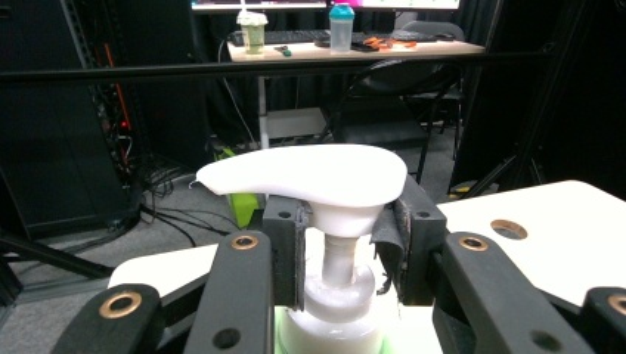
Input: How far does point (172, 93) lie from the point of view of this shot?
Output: 1.57 meters
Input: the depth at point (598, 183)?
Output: 1.18 meters
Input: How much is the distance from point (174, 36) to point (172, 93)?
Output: 0.32 meters
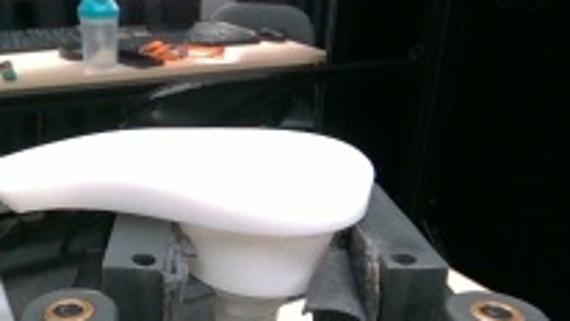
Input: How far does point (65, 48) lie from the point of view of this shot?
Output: 1.39 meters
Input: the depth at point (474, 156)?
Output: 1.59 meters
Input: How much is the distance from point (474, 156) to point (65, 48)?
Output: 1.05 meters
